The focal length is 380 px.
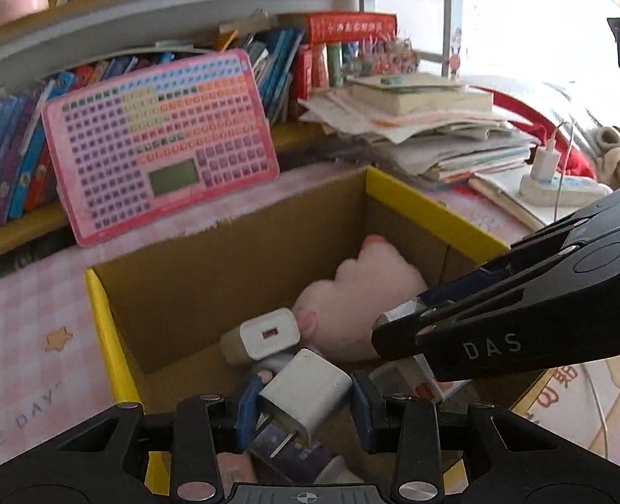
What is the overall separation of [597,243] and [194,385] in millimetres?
288

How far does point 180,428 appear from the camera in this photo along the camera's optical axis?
0.255 ft

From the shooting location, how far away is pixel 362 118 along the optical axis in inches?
21.04

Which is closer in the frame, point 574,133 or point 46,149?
point 46,149

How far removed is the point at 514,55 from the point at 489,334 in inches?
61.33

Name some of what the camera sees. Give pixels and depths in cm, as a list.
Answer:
- pink plush toy (353, 305): 26.8 cm
- white USB charger (268, 335): 25.9 cm
- bookshelf (70, 36): 50.3 cm
- white plug adapter (308, 391): 13.0 cm
- pink keyboard toy (161, 143): 49.2 cm
- open cardboard box (227, 254): 28.0 cm

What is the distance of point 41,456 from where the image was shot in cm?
5.7

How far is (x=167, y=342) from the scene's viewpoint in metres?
0.29

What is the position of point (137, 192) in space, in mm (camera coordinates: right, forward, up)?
(-238, 484, 86)

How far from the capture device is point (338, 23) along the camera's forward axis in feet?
2.10

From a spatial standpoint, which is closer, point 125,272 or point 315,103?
point 125,272

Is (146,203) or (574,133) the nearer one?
(146,203)

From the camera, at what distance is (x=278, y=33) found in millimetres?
596

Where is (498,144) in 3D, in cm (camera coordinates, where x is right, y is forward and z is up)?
(30.1, 53.9, 17.8)

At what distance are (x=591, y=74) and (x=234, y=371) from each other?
2.38 metres

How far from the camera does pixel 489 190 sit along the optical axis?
519 mm

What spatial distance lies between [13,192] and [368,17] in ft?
2.37

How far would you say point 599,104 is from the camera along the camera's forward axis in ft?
4.59
